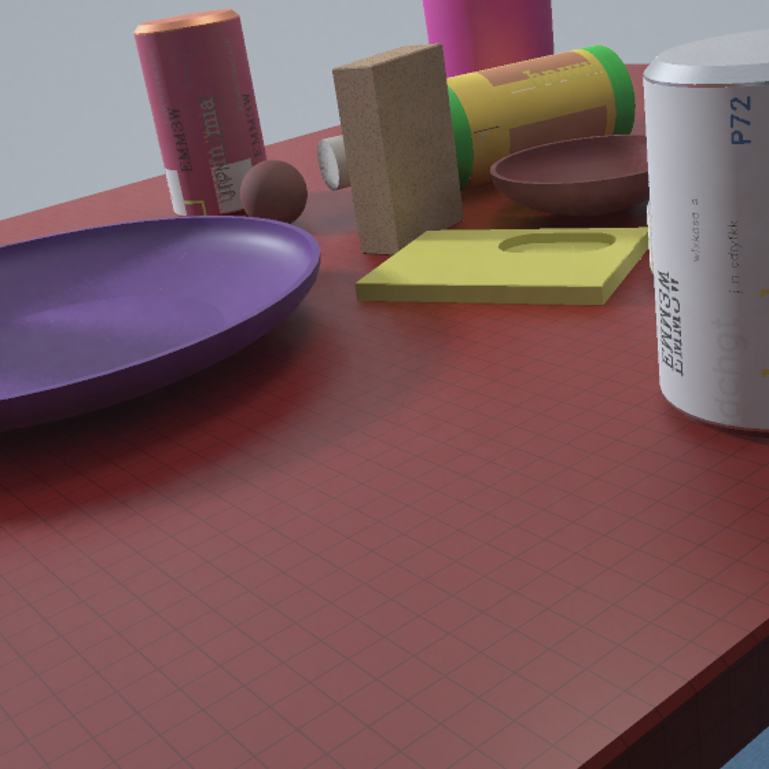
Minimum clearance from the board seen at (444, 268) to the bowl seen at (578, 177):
2 centimetres
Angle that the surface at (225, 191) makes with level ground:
90 deg
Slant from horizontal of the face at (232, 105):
90 deg
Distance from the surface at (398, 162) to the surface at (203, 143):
17 centimetres
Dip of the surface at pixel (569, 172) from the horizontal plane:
35 deg
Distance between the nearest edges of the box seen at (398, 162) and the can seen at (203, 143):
13 centimetres
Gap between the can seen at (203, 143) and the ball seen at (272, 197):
3 centimetres
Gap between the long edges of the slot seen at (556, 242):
3 centimetres
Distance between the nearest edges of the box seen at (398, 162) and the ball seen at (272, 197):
7 centimetres
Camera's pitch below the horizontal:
23 deg
